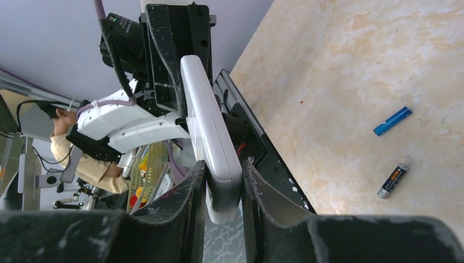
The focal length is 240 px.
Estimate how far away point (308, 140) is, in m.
0.376
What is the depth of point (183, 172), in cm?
69.7
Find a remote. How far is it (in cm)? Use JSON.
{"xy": [210, 131], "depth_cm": 13.6}
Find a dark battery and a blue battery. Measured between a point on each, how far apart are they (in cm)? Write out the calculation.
Dark battery: pixel (393, 181), depth: about 24.9 cm
Blue battery: pixel (393, 121), depth: about 26.8 cm
Offset in the image plane: about 6.6 cm
Depth offset = 26.8 - 24.9 = 1.9 cm
Straight-line distance = sqrt(offset in the image plane^2 + depth offset^2) = sqrt(6.6^2 + 1.9^2) = 6.9 cm
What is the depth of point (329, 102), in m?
0.366
